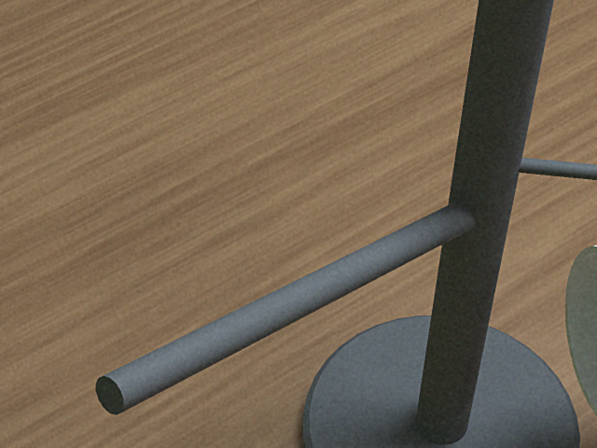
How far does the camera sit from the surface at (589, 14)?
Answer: Approx. 90.5 centimeters
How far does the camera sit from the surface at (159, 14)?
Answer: Approx. 89.7 centimeters
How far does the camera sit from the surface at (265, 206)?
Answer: Approx. 79.3 centimeters
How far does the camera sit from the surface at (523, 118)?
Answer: Approx. 51.7 centimeters
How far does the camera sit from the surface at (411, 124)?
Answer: Approx. 83.8 centimeters
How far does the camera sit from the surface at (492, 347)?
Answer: Approx. 71.6 centimeters
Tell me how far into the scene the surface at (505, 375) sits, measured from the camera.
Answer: Approx. 70.5 centimeters
